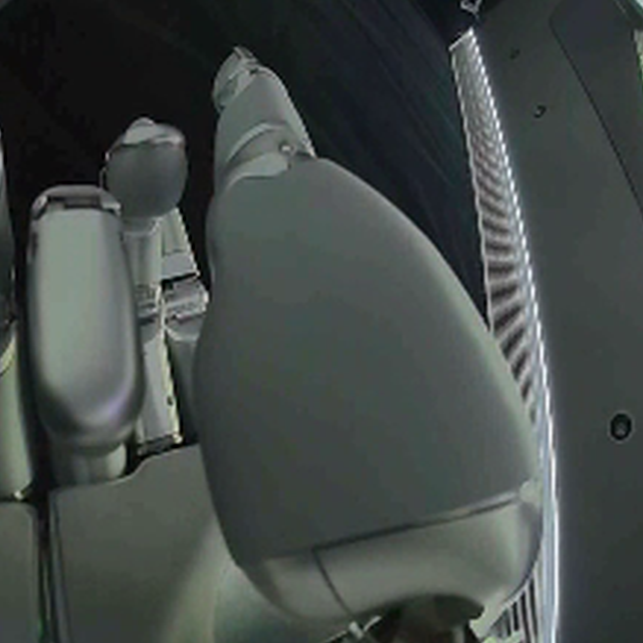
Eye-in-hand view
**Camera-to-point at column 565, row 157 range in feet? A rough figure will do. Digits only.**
5

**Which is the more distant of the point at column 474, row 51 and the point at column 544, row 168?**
point at column 474, row 51

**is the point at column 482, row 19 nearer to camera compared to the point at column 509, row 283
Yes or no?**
No.

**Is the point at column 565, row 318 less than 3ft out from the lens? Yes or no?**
No.

